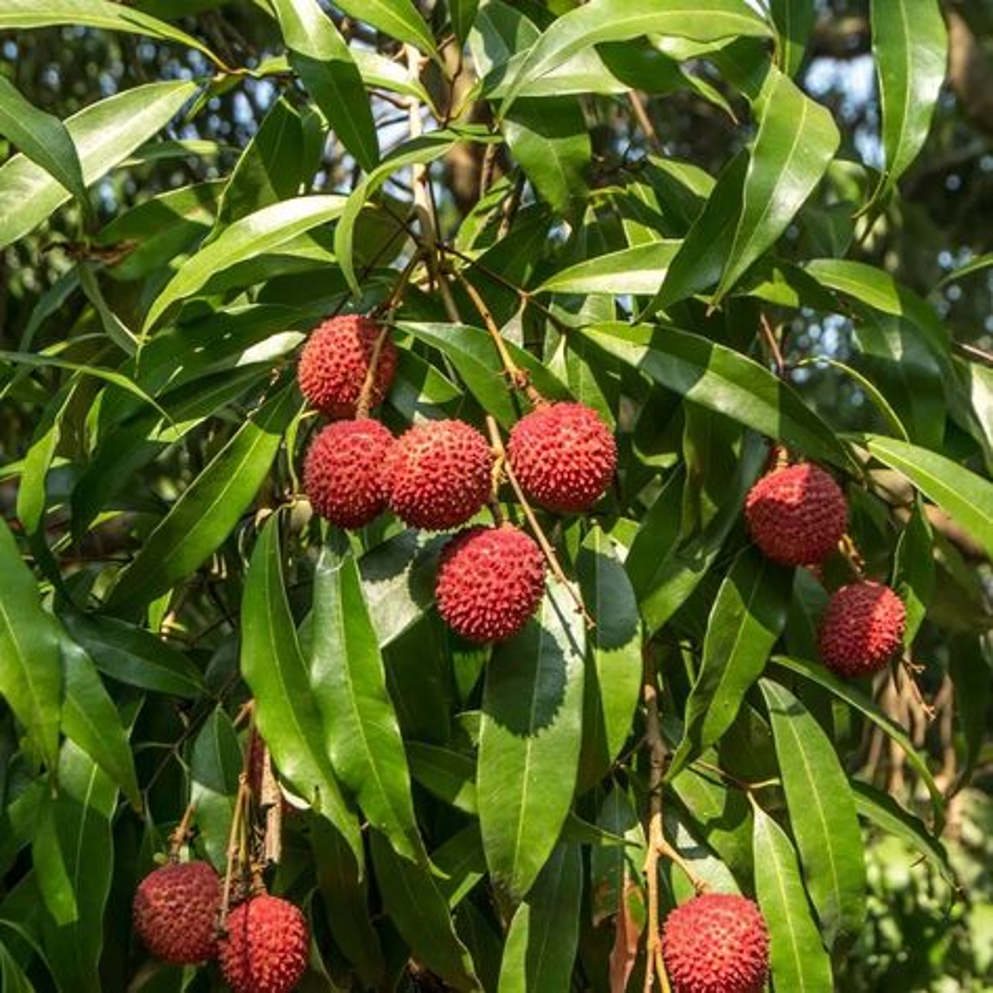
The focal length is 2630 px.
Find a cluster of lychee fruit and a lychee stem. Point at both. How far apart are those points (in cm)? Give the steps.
Cluster of lychee fruit: at (445, 474), depth ≈ 70.2 cm
Lychee stem: at (535, 520), depth ≈ 73.1 cm
Offset across the image ≈ 2.7 cm
Depth offset = 73.1 - 70.2 = 2.9 cm
Straight-line distance = sqrt(offset across the image^2 + depth offset^2) = sqrt(2.7^2 + 2.9^2) = 4.0 cm
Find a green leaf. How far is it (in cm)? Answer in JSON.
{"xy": [288, 686], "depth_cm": 74.0}
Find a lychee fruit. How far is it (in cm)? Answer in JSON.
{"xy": [489, 583], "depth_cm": 70.5}
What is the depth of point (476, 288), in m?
0.837
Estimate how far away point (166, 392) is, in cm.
80.1
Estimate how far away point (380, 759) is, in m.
0.723
